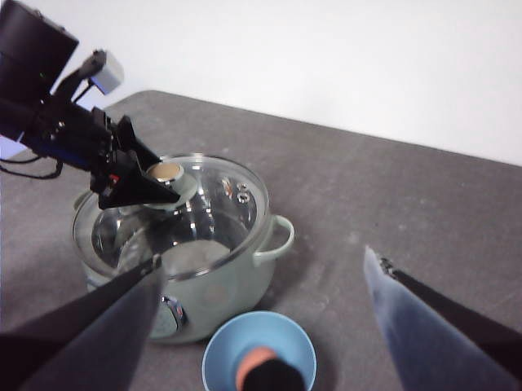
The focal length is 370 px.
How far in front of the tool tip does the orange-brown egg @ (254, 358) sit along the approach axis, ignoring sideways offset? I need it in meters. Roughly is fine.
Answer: 0.20 m
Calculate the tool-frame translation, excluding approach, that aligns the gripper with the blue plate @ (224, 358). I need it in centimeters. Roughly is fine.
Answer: Left by 5 cm, then down by 25 cm
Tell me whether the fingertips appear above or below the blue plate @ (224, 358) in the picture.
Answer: Above
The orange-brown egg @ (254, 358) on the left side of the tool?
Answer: Yep
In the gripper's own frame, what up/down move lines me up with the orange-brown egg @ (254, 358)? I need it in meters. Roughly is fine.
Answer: Down by 0.25 m
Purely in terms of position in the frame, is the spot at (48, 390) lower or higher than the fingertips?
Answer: Lower
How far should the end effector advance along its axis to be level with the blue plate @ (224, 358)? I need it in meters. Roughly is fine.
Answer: 0.21 m
